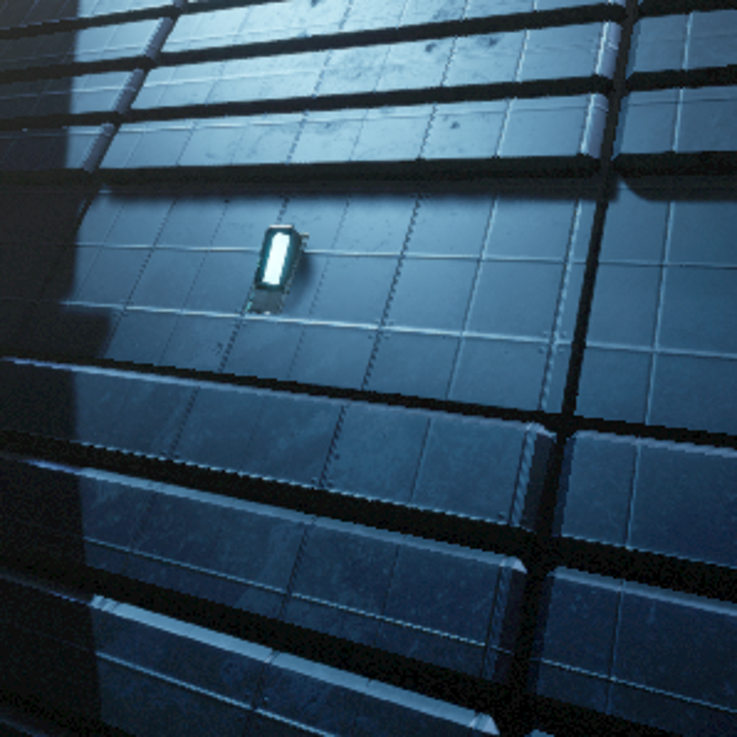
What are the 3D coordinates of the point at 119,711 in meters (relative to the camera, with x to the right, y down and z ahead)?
(-1.78, 2.40, 6.10)

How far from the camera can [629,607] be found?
505cm

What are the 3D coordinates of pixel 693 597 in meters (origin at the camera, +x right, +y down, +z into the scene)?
(1.97, 1.34, 5.00)

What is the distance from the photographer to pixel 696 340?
5775 millimetres

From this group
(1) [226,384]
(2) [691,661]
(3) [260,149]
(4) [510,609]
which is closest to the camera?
(2) [691,661]

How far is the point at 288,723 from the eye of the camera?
5584 millimetres

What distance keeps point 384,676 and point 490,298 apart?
2.95m

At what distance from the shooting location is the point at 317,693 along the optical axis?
559 centimetres

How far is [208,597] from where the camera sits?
6199 mm

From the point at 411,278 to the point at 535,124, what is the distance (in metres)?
1.79

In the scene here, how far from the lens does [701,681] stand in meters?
4.76

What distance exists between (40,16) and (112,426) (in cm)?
772

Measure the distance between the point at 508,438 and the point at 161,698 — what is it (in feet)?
10.1

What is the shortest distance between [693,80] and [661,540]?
156 inches

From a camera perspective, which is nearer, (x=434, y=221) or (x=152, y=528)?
(x=152, y=528)

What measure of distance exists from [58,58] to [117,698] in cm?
854

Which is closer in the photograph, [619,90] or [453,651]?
[453,651]

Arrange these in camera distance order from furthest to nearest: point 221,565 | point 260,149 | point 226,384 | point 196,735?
point 260,149 → point 226,384 → point 221,565 → point 196,735

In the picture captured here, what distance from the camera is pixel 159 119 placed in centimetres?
936

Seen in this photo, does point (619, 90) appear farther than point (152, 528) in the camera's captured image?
Yes

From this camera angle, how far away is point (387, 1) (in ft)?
27.9

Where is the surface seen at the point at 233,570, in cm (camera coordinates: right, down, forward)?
(-101, 146, 621)

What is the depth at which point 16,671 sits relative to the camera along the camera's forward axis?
6.59 m
